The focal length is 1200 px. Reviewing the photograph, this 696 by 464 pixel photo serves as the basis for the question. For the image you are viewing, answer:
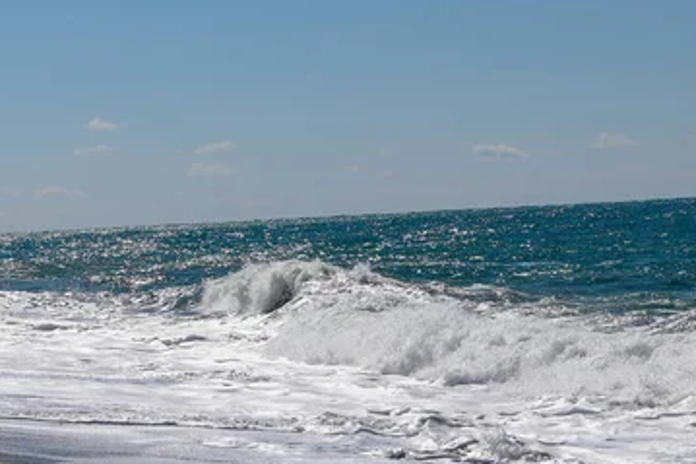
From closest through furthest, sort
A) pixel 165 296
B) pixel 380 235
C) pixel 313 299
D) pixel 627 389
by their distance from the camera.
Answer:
pixel 627 389, pixel 313 299, pixel 165 296, pixel 380 235

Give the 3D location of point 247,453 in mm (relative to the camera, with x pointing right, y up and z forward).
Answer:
(-822, -1806, 9698)

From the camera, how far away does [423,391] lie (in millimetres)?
14458

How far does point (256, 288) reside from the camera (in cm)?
2836

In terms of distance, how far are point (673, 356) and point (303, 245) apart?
147 ft

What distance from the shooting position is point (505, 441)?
999 cm

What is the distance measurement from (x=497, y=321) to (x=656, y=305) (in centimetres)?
520

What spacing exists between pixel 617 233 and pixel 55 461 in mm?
43145

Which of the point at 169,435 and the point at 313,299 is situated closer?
the point at 169,435

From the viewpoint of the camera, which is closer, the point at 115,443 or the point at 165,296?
the point at 115,443

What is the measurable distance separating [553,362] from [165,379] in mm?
4963

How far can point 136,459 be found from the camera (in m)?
9.14

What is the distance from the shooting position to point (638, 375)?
14.0m

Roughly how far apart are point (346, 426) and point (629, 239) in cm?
3505

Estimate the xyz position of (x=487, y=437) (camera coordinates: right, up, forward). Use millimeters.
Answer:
(1179, -1739, 10165)

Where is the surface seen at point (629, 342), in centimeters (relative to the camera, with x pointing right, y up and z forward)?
(362, -143, 1572)

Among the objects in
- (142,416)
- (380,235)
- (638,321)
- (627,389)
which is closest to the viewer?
(142,416)

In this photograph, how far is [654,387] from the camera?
13.4 metres

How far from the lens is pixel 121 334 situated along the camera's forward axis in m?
22.4

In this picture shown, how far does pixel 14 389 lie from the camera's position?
1309 centimetres

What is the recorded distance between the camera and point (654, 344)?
1572 centimetres

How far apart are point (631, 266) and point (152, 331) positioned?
13873 millimetres

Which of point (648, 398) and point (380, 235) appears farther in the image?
point (380, 235)
